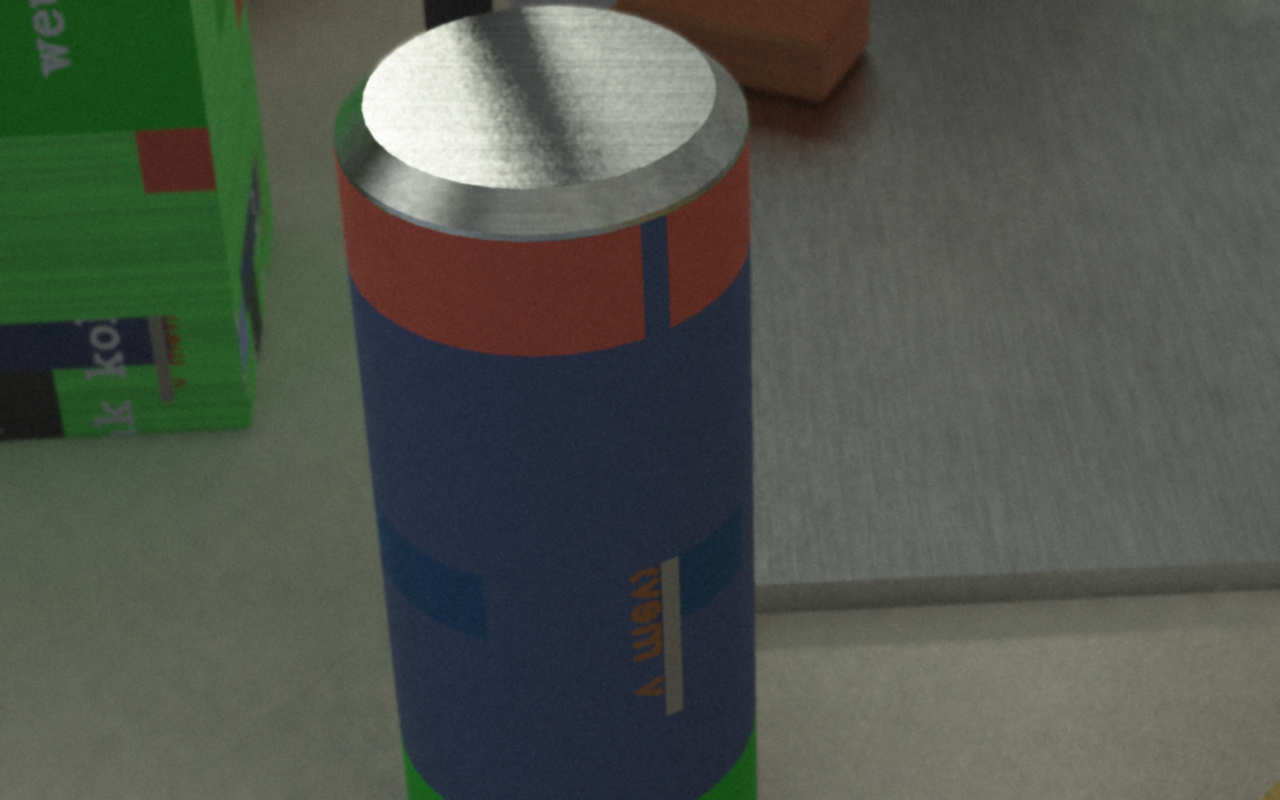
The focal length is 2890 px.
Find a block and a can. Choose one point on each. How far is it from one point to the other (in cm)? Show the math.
Block: pixel (768, 38), depth ≈ 60.4 cm
Can: pixel (559, 404), depth ≈ 36.4 cm
Difference in the image plane ≈ 8.5 cm
Depth difference = 60.4 - 36.4 = 24.0 cm
Total distance = √(difference in the image plane² + depth difference²) = √(8.5² + 24.0²) = 25.5 cm
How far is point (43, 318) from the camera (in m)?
0.517
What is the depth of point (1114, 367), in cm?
53.1
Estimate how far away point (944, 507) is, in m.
0.500
